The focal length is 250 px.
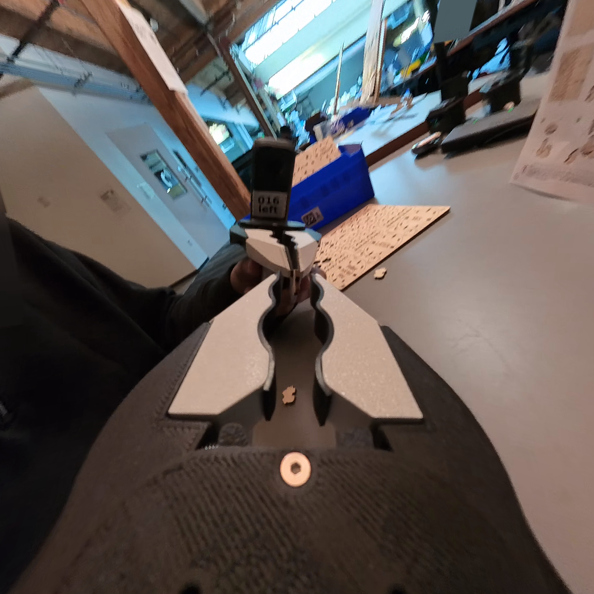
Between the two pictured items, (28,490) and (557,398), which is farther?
(28,490)

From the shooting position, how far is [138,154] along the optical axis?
411.9cm

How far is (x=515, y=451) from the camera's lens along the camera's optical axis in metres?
0.124

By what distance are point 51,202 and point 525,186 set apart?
509.1cm

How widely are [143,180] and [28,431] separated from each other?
4854 mm

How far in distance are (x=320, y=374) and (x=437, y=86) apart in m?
4.691

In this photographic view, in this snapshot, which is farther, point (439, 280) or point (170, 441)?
point (439, 280)

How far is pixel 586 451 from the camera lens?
0.368 ft

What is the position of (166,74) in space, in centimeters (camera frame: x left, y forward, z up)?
(82.2, 157.1, 140.5)

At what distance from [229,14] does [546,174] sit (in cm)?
673.8

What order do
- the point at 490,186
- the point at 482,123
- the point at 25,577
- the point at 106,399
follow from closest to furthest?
1. the point at 25,577
2. the point at 106,399
3. the point at 490,186
4. the point at 482,123

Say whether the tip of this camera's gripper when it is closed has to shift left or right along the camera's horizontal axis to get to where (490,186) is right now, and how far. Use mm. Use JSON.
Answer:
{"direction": "right", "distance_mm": 246}

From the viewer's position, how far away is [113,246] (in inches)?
153.87

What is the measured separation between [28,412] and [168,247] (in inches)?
173.31

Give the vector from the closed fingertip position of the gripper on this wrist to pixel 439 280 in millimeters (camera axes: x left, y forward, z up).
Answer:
(-137, 86, 1)

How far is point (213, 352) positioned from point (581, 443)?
0.554 feet

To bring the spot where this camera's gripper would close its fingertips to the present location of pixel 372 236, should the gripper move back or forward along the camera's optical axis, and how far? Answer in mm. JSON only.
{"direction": "forward", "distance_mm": 225}

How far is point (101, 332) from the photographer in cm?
31.3

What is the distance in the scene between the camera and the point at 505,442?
128 mm

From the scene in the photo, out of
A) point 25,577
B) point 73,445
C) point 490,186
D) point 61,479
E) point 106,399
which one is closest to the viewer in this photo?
point 25,577

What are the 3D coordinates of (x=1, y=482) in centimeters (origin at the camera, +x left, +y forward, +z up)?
(22.5, 19.0, -14.1)

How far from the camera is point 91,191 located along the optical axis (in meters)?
3.580

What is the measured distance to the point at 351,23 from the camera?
489.4 cm

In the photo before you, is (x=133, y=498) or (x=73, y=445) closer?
(x=133, y=498)

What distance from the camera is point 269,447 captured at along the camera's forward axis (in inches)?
7.83

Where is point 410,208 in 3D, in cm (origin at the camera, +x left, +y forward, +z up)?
(-17.2, 37.6, 13.3)

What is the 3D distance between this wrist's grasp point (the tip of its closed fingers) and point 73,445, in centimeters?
27.5
